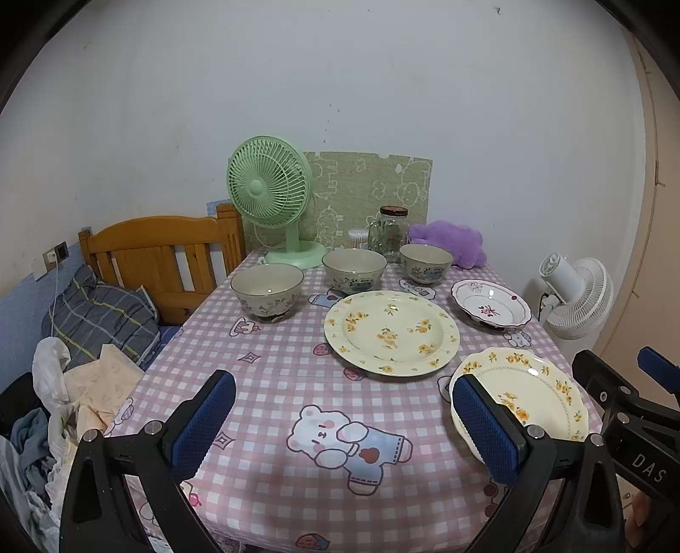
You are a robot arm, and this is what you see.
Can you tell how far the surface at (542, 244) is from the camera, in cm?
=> 69.8cm
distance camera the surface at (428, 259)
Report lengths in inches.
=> 23.4in
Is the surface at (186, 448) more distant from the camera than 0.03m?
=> yes
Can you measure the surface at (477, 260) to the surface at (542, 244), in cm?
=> 33.3cm
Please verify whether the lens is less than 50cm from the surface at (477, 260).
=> no
